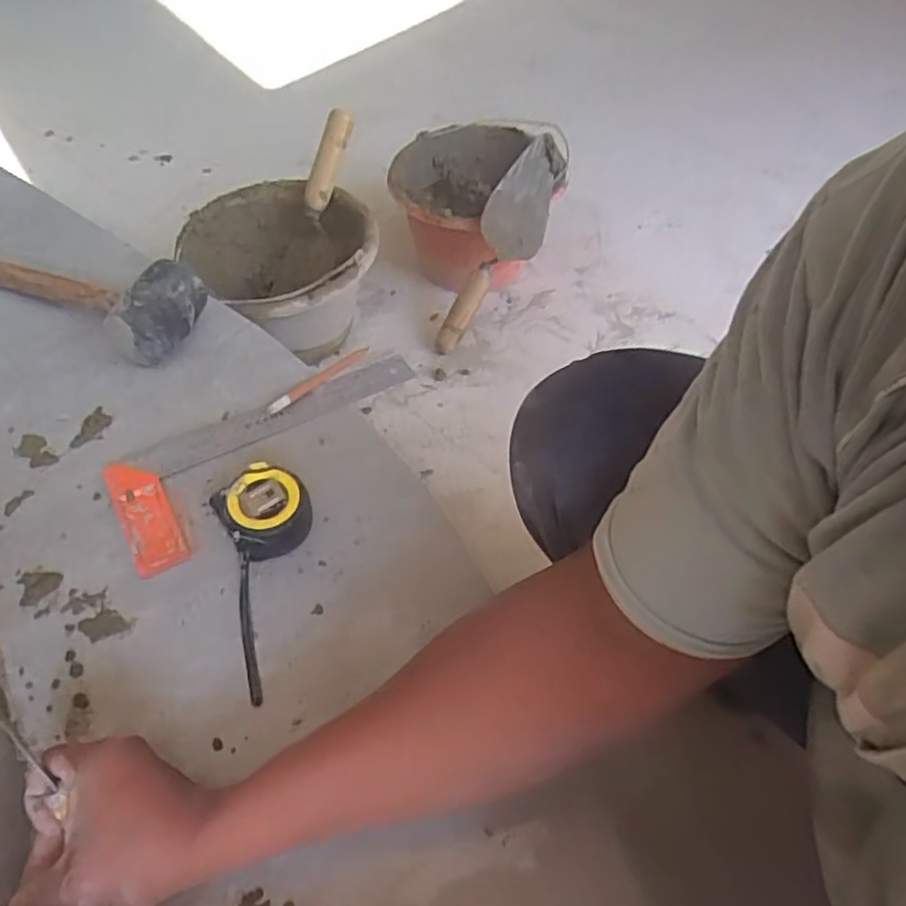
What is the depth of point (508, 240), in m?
0.859
